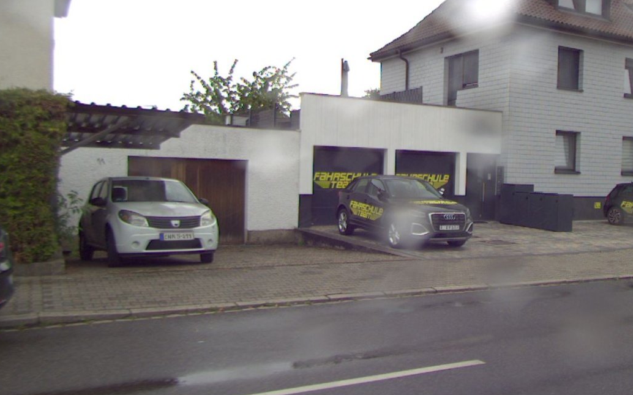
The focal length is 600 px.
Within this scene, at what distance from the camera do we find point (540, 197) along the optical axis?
17411 mm

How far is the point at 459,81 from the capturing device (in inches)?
862

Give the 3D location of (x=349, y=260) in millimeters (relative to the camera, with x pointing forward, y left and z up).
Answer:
(10257, -589, -1035)

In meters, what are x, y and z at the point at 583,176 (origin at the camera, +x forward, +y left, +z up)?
(20.83, -9.63, 0.73)

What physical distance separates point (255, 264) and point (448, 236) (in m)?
5.31

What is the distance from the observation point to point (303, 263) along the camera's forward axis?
390 inches

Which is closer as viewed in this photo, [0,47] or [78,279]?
[78,279]

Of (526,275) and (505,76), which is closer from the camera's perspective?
(526,275)

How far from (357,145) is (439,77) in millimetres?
6665

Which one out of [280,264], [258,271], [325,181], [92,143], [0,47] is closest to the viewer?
[258,271]

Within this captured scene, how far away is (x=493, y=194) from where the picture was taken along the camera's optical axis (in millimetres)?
19812

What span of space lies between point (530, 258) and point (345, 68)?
34.3 ft

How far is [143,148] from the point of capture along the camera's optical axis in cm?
1530

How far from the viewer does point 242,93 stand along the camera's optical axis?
32.5 m

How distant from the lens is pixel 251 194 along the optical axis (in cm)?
1643

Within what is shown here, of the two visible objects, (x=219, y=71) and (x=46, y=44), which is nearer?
(x=46, y=44)

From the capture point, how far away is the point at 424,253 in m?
11.4

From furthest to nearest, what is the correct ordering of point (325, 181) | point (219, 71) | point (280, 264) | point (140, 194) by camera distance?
point (219, 71)
point (325, 181)
point (140, 194)
point (280, 264)

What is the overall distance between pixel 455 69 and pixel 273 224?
9811 millimetres

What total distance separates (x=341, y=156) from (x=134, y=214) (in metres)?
8.77

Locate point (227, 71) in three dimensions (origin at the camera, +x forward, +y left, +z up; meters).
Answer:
(31.47, 4.46, 6.16)

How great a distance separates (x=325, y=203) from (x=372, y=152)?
6.86 ft

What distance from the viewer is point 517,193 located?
1848cm
